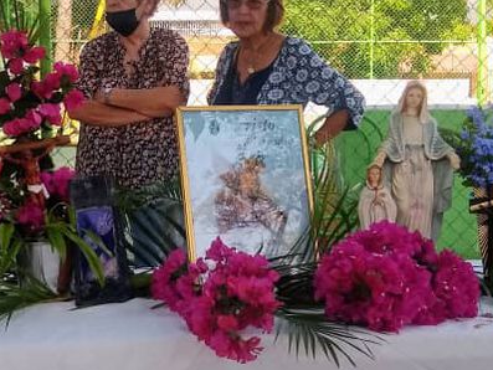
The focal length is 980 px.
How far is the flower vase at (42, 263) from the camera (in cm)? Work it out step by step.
Endpoints: (46, 241), (46, 288)
True span: about 10.6 cm
Apparent span = 288 - 241 = 47 px
Distance = focal length * true span / apparent span = 980 * 10.6 / 47 = 221.0 cm
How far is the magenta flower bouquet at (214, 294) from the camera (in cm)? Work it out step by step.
Endpoints: (164, 261), (262, 350)
True span: about 24.3 cm
Apparent span = sqrt((262 - 164)^2 + (350 - 261)^2) = 132 px
Distance = focal length * true span / apparent span = 980 * 24.3 / 132 = 180.4 cm
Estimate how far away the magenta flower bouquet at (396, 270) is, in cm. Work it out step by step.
Endpoints: (313, 279), (479, 279)
True span: about 32.8 cm
Apparent span = 479 - 313 = 166 px
Distance = focal length * true span / apparent span = 980 * 32.8 / 166 = 193.6 cm
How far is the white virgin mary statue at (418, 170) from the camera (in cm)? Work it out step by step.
Endpoints: (411, 80), (435, 241)
True span: about 38.5 cm
Apparent span = sqrt((435 - 411)^2 + (241 - 80)^2) = 163 px
Distance = focal length * true span / apparent span = 980 * 38.5 / 163 = 231.5 cm
